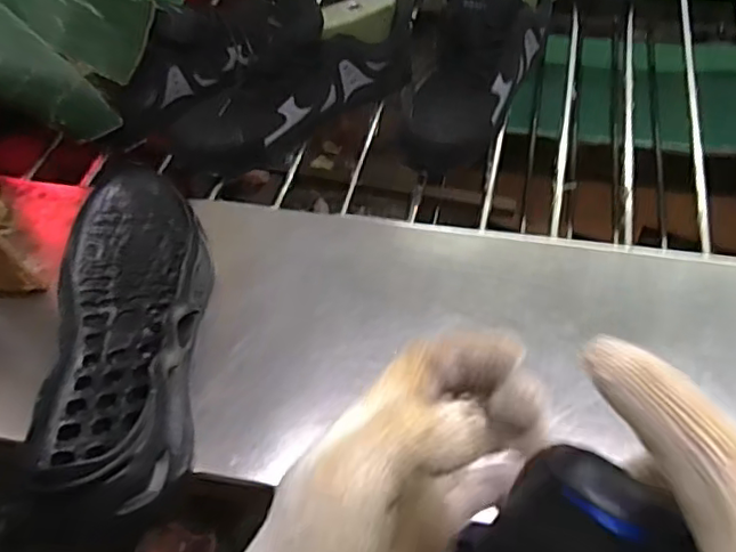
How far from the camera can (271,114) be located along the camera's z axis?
662 millimetres

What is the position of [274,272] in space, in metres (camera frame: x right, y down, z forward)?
(-0.077, -0.007, 0.586)

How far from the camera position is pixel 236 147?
0.667m

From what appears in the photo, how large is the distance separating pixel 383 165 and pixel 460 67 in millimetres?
301

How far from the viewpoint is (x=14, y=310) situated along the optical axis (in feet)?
2.040

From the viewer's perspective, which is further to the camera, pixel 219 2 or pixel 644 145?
pixel 644 145

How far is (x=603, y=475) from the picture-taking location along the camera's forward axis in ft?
0.746

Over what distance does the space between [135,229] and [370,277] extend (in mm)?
221

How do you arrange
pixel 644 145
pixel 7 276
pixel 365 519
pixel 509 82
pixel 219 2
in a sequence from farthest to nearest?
1. pixel 644 145
2. pixel 219 2
3. pixel 509 82
4. pixel 7 276
5. pixel 365 519

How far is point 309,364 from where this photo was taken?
0.539 metres

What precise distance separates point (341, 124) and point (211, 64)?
1.126 ft

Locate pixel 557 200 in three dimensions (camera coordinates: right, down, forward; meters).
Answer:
(0.191, -0.077, 0.634)

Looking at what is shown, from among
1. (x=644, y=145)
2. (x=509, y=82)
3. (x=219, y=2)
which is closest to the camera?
(x=509, y=82)

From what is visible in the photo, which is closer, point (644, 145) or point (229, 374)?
point (229, 374)

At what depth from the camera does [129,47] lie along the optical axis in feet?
2.147

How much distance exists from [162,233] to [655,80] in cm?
86.9

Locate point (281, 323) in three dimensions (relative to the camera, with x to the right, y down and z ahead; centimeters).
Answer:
(-6.7, 3.4, 55.8)

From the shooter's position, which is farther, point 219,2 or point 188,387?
point 219,2

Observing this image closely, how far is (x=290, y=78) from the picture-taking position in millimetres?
651

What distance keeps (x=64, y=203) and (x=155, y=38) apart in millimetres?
188

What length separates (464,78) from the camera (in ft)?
2.091

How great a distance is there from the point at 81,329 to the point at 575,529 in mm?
448

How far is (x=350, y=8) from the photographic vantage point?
0.660 metres
